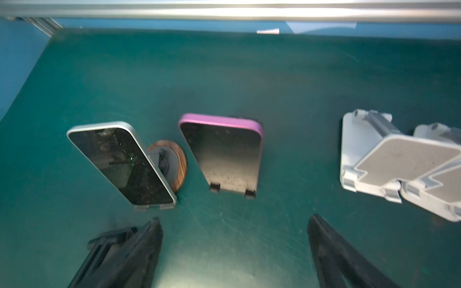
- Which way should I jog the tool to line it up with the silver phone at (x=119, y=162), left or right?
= left
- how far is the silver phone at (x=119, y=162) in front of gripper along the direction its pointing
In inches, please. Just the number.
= 4.0
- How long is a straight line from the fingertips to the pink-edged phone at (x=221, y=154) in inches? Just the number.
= 3.0
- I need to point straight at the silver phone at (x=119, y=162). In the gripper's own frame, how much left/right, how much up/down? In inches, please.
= left: 5.4, down: 0.9
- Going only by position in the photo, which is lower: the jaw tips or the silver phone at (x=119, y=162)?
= the jaw tips
